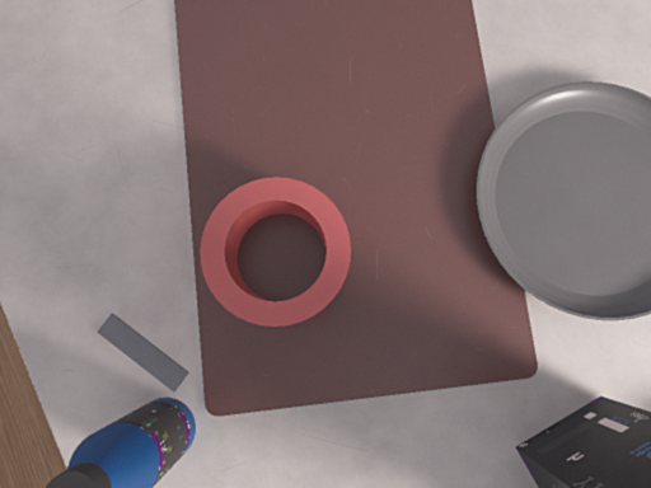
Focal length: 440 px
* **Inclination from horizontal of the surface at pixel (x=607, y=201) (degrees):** 0 deg
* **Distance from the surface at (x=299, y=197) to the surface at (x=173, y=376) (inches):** 7.1 in
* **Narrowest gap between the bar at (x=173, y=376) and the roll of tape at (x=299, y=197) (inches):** 2.6 in
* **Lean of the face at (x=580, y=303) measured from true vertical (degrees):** 62 deg
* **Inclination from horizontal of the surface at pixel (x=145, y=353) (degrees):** 0 deg
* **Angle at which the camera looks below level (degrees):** 82 deg
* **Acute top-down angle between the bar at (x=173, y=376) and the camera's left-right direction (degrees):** 36 deg
